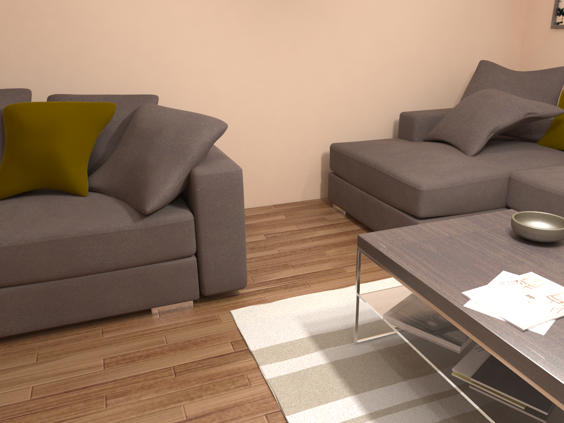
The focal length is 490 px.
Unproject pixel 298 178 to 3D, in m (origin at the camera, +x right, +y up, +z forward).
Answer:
(0.14, 0.29, 4.22)

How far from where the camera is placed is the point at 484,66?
156 inches

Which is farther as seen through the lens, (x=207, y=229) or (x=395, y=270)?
(x=207, y=229)

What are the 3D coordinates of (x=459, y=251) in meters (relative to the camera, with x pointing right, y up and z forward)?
(0.70, -0.16, 1.93)

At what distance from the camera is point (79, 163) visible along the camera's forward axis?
103 inches

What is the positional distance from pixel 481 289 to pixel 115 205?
1.77 metres

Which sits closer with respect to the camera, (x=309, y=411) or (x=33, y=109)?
(x=309, y=411)

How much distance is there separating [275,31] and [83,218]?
7.20 feet

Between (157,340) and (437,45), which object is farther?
(437,45)

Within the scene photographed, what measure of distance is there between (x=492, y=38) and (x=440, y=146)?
1.63 metres

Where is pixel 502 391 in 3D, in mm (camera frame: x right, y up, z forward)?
(708, -579, 1569)

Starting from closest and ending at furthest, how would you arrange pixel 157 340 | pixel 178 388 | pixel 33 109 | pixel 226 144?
pixel 178 388
pixel 157 340
pixel 33 109
pixel 226 144

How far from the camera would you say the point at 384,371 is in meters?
2.10

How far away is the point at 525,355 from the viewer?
1311 millimetres

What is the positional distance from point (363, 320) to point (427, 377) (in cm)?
48

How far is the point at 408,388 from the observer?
2.00 m

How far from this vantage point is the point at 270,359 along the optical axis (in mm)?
2198

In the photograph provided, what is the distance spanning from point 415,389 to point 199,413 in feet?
2.86

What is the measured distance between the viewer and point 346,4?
389 centimetres

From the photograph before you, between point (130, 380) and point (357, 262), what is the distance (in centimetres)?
110

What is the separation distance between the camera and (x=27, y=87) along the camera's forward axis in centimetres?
328

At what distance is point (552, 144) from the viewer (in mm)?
3534

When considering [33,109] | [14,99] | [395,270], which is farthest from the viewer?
[14,99]
